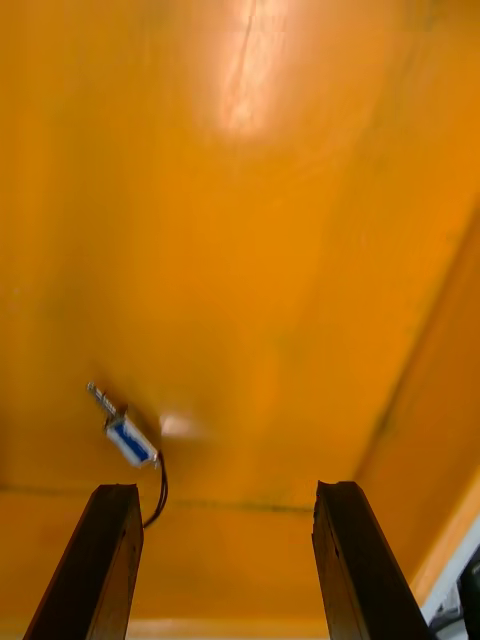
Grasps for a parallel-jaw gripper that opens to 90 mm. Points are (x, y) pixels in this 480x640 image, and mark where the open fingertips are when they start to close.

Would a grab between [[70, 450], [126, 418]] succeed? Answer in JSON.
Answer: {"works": false, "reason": "finger_hits_object"}

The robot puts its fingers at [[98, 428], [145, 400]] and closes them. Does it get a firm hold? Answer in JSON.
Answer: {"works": true}

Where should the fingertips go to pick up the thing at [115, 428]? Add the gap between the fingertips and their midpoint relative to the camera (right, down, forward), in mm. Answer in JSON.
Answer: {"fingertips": [[94, 430], [152, 399]], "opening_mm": 37, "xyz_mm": [-58, 56, 211]}

